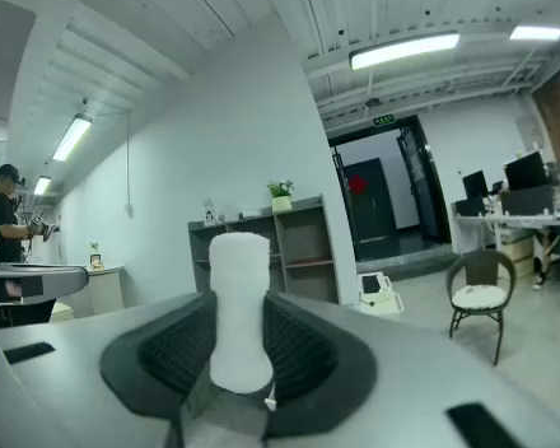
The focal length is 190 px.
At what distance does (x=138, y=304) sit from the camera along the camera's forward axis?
1559 millimetres

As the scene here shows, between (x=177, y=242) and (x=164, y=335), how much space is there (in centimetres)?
151.1

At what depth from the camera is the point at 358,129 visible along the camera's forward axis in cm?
341.7

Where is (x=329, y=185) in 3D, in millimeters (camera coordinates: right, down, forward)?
(267, -204, 1030)

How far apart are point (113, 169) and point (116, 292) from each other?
1.464 metres

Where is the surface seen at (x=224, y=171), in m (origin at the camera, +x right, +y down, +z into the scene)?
(-0.366, -0.355, 1.216)

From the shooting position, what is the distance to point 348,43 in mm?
1544

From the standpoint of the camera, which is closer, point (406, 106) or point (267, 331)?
point (267, 331)

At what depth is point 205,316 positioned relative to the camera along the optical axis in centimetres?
9.3

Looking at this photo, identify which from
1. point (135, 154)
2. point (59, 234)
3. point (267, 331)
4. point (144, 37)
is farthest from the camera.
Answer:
point (59, 234)

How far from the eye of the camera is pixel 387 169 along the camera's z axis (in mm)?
3932

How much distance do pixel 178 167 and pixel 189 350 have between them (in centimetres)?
157.1

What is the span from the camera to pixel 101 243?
71.33 inches

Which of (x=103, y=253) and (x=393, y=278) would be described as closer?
(x=103, y=253)

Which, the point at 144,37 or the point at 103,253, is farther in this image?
the point at 103,253

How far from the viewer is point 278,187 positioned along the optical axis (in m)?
0.982

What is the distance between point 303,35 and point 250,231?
1.906 metres

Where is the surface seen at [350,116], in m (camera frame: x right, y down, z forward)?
(1.299, -1.819, 3.049)

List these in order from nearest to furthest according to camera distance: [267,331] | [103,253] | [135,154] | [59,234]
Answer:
[267,331] < [135,154] < [103,253] < [59,234]

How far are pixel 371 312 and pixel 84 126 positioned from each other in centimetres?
302.3

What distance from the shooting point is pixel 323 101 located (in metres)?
2.402

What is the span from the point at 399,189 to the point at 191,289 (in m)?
4.270

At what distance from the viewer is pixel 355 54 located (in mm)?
1268
